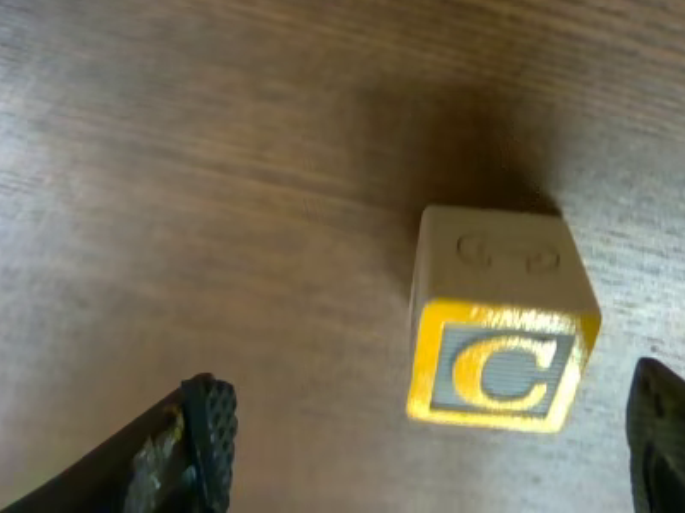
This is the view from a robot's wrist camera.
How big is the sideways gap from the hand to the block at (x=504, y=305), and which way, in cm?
1.6 cm to the right
